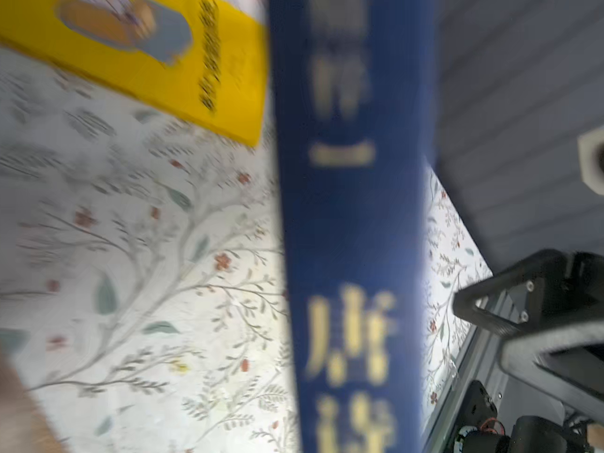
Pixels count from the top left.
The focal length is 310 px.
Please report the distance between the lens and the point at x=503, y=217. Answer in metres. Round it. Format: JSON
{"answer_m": 0.51}

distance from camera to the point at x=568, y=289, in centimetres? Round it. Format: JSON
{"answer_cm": 16}

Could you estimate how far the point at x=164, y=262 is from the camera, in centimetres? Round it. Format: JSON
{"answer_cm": 30}

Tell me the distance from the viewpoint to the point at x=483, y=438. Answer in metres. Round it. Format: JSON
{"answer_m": 0.36}

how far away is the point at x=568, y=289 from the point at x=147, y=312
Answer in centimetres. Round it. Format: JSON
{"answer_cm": 31}

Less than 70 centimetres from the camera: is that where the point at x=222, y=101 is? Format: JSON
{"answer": true}

